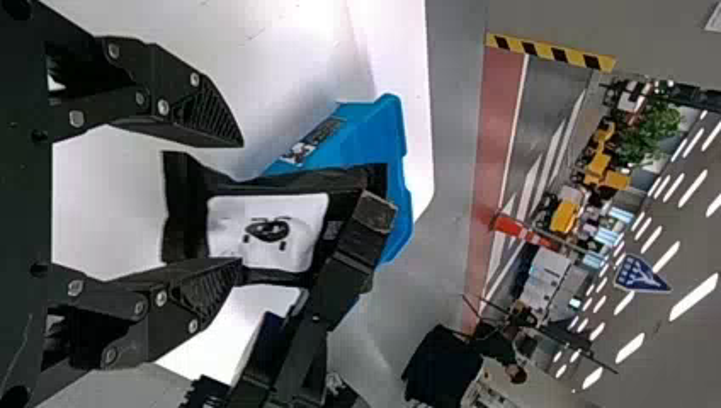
### Which is more close to camera, the spot at pixel x=580, y=90 or the spot at pixel x=701, y=369? Answer in JSON.
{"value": "spot at pixel x=701, y=369"}

### Depth of the spot at pixel x=354, y=351 from the viewer? (in m) Answer in JSON.
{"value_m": 2.99}

### Say whether the spot at pixel x=449, y=174 sits closer to the lens than the spot at pixel x=585, y=315 does. Answer in JSON.
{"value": true}

### When you look at this picture and think about how far things are from the camera, which would you say is nearer, the spot at pixel x=419, y=283 or the spot at pixel x=104, y=240? Answer in JSON.
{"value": "spot at pixel x=104, y=240"}

### In three-dimensional space, how far apart are the spot at pixel x=354, y=351 and the spot at pixel x=104, y=240? (in m) Answer in JSON.
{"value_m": 2.91}

